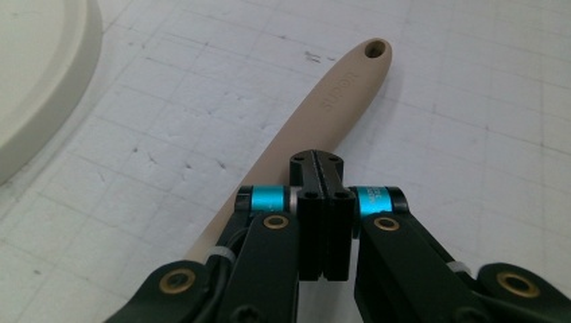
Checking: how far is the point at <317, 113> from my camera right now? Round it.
4 inches
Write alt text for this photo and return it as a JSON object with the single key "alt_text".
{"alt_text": "A black robotic gripper with blue accents in front of a beige utensil handle on a white surface marked with a faint grid."}
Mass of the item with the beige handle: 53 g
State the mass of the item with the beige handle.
53 g
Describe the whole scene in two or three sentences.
A black gripper with bright blue parts and brass-coloured rings at its joints reaches in from the bottom of the view, its fingers together. Beyond it, a beige handle with a hole at its end lies diagonally on a white surface with faint grid lines. Part of a round, off-white object shows in the upper left corner.
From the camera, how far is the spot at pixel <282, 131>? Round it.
4 inches
